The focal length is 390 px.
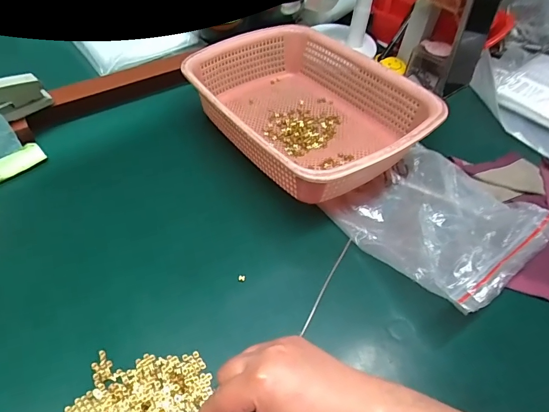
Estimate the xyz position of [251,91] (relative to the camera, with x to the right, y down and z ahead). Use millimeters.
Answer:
(-36, -175, 589)

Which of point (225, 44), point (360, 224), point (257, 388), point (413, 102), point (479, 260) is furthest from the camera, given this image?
point (225, 44)

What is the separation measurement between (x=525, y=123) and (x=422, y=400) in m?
0.493

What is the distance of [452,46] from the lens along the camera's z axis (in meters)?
0.587

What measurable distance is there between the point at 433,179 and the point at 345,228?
0.433 feet

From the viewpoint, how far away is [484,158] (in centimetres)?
61.1

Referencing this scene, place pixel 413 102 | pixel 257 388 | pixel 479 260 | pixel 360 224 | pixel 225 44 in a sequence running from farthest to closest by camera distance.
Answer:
1. pixel 225 44
2. pixel 413 102
3. pixel 360 224
4. pixel 479 260
5. pixel 257 388

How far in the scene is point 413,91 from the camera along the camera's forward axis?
0.489m

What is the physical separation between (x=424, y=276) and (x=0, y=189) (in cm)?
48.5

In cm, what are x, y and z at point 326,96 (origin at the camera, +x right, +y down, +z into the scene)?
(7.8, -16.6, 59.5)

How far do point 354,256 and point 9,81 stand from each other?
0.478m

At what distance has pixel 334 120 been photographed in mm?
562

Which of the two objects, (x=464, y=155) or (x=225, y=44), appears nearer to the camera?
(x=225, y=44)

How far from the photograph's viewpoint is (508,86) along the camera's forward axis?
24.47 inches

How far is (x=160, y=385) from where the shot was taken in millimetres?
314

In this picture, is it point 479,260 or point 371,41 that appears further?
point 371,41

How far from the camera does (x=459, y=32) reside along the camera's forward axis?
56.5cm

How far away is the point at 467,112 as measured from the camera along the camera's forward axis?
66.0 cm

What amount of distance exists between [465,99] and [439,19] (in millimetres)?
135

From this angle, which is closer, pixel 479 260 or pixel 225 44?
pixel 479 260

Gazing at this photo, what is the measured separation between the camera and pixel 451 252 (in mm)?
391

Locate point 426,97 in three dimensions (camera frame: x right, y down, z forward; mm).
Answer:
(179, -128, 474)

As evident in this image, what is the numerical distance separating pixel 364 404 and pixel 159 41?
61.7 cm
